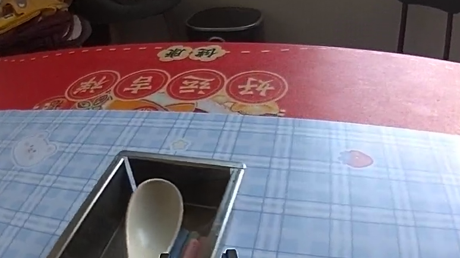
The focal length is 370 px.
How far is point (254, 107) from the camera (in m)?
0.38
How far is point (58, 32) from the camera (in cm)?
78.7
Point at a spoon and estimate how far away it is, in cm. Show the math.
Position in the image: (153, 215)
Opposite edges: (125, 236), (175, 239)
Span in the image = √((175 - 125)² + (239 - 236)²) = 50 px
Actual span ≈ 3.2 cm
Depth = focal length × actual span / span in the image = 370 × 3.2 / 50 = 23.7 cm
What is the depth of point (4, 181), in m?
0.33
